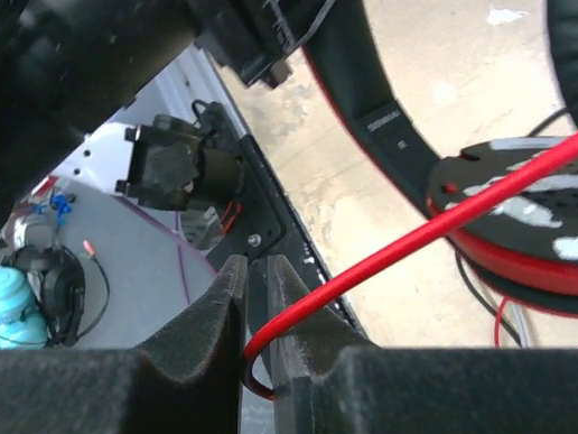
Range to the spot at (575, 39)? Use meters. 0.102 m.
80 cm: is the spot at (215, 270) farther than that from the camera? No.
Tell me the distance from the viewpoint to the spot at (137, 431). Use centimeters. 3.8 cm.
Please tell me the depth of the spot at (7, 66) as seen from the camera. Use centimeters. 14.1 cm.
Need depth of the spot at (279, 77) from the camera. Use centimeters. 17.7 cm.
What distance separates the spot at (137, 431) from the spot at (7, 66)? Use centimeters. 14.1 cm.
